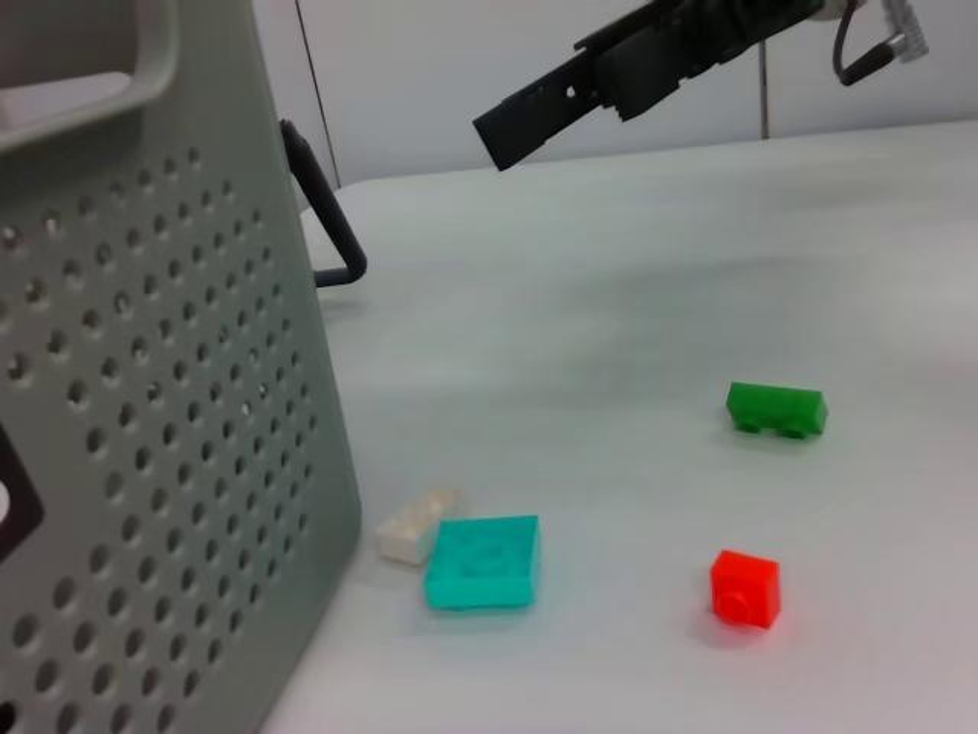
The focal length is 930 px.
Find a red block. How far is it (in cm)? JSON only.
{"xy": [744, 587], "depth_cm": 24.8}
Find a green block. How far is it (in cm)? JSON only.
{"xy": [778, 407], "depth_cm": 33.1}
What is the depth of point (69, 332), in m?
0.176
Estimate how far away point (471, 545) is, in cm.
28.7
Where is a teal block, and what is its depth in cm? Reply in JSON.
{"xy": [485, 561], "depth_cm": 27.9}
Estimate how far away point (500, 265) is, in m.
0.572
